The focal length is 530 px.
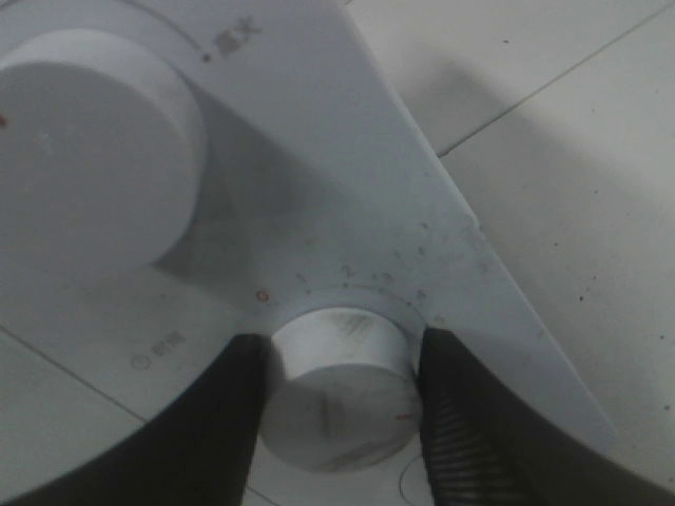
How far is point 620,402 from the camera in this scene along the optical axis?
0.635ft

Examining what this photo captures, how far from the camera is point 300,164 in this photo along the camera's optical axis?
0.332 feet

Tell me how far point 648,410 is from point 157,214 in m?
0.18

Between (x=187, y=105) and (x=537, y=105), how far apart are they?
0.33m

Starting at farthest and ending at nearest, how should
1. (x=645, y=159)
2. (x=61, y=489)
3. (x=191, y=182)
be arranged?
(x=645, y=159)
(x=191, y=182)
(x=61, y=489)

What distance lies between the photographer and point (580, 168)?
11.52 inches

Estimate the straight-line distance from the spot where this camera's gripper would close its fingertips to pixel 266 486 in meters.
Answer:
0.05

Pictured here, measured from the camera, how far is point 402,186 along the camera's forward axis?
0.351 ft

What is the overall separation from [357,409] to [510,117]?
307 millimetres

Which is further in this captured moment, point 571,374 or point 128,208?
point 571,374

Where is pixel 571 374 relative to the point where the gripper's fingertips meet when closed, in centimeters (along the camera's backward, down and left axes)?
(-2.4, 0.7, -6.3)

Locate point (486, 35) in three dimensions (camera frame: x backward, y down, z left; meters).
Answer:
(-0.490, -0.183, -0.138)

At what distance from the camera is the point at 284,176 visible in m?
0.10

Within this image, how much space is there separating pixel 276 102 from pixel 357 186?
0.02 meters

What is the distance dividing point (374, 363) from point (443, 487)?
26 millimetres

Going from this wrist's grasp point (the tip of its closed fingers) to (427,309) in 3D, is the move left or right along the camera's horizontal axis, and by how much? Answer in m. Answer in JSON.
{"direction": "right", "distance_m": 0.021}

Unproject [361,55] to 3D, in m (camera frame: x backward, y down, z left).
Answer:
(-0.093, -0.031, -0.004)

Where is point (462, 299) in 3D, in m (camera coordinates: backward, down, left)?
(-0.124, 0.016, -0.029)

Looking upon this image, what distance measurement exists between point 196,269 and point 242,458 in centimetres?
3.8

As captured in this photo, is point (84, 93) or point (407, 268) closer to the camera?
point (84, 93)

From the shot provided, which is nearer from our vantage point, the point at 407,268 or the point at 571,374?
the point at 407,268

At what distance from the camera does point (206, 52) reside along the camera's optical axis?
0.09 metres

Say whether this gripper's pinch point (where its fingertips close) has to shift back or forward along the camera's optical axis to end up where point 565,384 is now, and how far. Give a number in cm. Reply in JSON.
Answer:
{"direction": "forward", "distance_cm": 2.6}

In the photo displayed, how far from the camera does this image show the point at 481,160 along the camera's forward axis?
1.161 feet

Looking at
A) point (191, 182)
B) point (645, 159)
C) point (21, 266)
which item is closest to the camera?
point (191, 182)

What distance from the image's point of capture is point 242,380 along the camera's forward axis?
9.6 centimetres

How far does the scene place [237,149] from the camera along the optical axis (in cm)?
9.8
